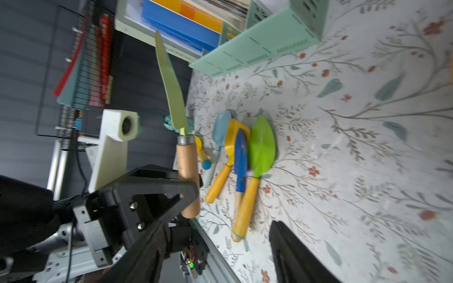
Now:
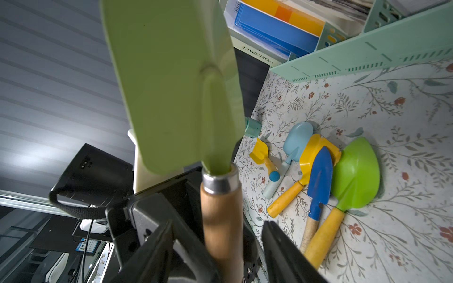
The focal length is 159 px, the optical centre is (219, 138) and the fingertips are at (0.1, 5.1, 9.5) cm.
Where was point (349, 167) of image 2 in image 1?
[256, 141]
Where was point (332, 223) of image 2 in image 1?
[251, 190]
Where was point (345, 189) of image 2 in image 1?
[257, 159]
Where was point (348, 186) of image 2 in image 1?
[259, 157]
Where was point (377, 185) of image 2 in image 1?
[274, 150]
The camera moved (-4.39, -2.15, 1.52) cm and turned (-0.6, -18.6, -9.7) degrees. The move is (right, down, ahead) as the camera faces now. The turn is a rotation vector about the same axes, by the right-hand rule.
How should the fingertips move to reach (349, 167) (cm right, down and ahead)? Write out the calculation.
In image 1: (256, 141)
Lens distortion: small
Without the rotation = (256, 141) rotated by (0.6, 18.6, 9.7) degrees = (316, 152)
Shift in x = 316 - 349 = -33 px
Pixels from centre = 316 - 219 = 97 px
Depth = (focal length · move right - pixels from centre · move ahead) / shift = (159 · (-4.39) - 97 · 1.52) / (-33) = (-698.01 - 147.44) / (-33) = -845.45 / (-33) = 25.6 cm
Right of the camera ≈ 21.0 cm
Down from the camera ≈ 4.3 cm
Offset = (right, down, depth) - fingertips = (21.0, 4.3, 25.6) - (0.1, 5.1, 9.5) = (20.9, -0.8, 16.1) cm
Between the fingers? no
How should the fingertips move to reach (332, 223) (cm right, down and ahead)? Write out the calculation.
In image 1: (251, 190)
Lens distortion: small
Without the rotation = (251, 190) rotated by (0.6, 18.6, 9.7) degrees = (299, 204)
Shift in x = 299 - 332 = -33 px
Pixels from centre = 299 - 219 = 80 px
Depth = (focal length · move right - pixels from centre · move ahead) / shift = (159 · (-4.39) - 80 · 1.52) / (-33) = (-698.01 - 121.6) / (-33) = -819.61 / (-33) = 24.8 cm
Right of the camera ≈ 17.7 cm
Down from the camera ≈ 12.4 cm
Offset = (right, down, depth) - fingertips = (17.7, 12.4, 24.8) - (0.1, 5.1, 9.5) = (17.6, 7.3, 15.3) cm
Between the fingers? no
